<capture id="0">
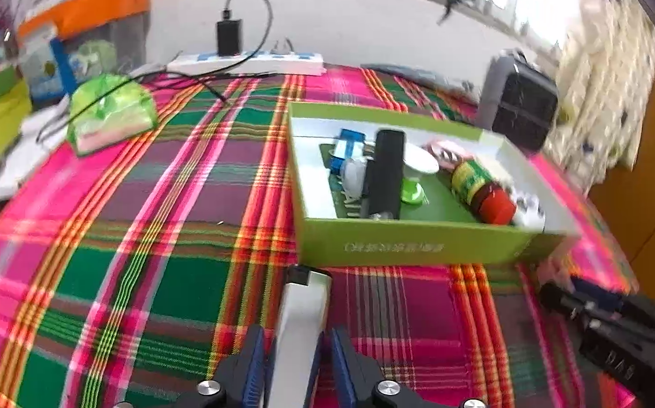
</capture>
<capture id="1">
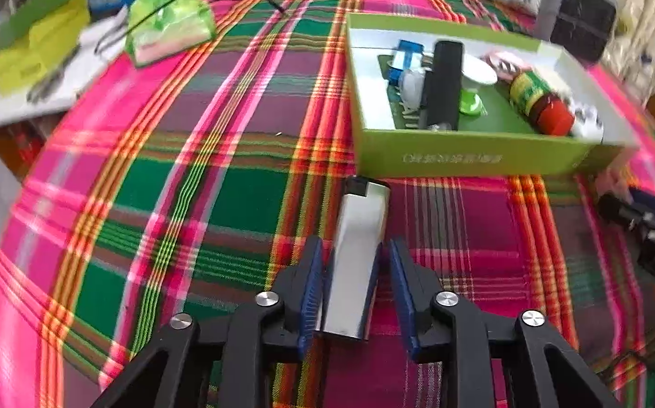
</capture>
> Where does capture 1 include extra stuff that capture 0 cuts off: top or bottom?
bottom
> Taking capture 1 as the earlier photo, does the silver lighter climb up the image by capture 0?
no
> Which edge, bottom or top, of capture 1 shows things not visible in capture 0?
bottom
